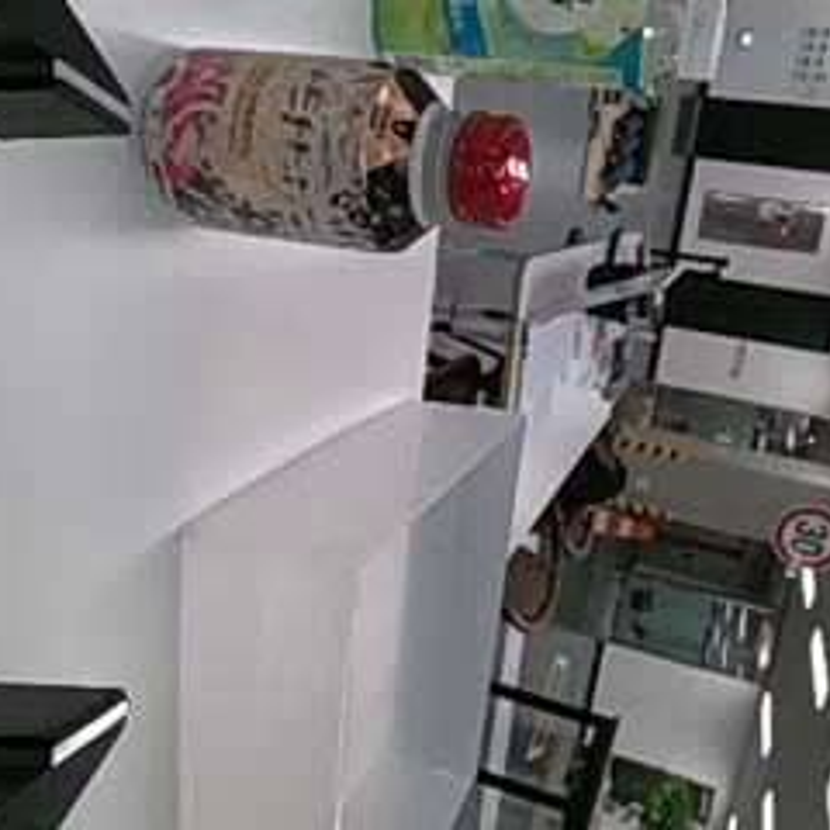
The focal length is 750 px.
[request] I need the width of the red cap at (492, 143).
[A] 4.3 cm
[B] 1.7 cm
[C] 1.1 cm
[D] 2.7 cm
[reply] D
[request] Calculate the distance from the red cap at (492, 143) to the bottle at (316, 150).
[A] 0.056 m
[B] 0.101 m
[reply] A
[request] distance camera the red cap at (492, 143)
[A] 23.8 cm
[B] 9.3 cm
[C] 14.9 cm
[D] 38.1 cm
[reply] A
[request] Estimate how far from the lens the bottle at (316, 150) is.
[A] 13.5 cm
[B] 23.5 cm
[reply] B
